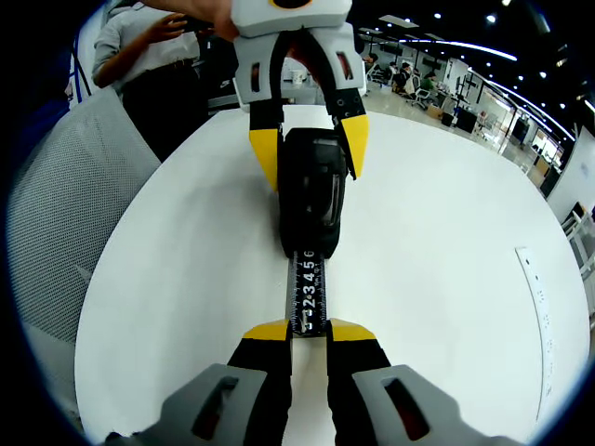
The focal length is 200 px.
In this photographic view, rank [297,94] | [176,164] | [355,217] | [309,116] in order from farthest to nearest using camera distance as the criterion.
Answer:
[297,94] > [309,116] > [176,164] > [355,217]

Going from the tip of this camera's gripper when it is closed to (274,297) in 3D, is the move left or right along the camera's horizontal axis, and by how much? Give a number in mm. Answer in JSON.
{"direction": "left", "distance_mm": 27}

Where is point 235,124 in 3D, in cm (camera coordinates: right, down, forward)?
(-14.6, -21.8, 35.8)

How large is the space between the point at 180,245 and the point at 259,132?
0.130 meters

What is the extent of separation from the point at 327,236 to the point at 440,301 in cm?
11.8

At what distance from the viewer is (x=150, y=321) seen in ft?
0.376

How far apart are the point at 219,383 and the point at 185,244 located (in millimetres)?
153

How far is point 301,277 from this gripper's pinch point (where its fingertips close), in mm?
30

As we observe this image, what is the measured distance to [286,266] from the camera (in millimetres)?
158

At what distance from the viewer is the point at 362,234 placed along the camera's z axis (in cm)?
18.0

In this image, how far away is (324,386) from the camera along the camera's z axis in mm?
98

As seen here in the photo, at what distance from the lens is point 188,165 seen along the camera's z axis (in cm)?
25.7

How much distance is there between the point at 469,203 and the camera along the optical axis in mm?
224

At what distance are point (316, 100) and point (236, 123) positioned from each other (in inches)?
25.78

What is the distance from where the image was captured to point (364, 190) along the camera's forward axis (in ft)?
0.728

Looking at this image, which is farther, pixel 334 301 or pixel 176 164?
pixel 176 164

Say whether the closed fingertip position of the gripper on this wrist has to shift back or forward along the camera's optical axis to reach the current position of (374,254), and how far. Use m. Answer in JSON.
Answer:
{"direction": "forward", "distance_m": 0.041}

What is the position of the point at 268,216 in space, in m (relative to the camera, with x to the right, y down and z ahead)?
(-0.036, -0.012, 0.192)

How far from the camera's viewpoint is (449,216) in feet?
0.664

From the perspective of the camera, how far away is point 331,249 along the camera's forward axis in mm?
148

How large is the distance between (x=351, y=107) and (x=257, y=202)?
5.21 inches

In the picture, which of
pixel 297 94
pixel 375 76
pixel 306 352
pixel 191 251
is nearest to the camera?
pixel 306 352

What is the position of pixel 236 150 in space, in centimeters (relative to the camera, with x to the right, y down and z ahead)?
(-10.7, -12.1, 27.9)

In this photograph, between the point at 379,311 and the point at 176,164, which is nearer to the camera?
the point at 379,311

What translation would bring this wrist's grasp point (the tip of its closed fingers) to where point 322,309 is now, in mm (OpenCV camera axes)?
(7, -9, -7)

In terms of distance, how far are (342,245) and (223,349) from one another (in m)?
0.129

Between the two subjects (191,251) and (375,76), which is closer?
(191,251)
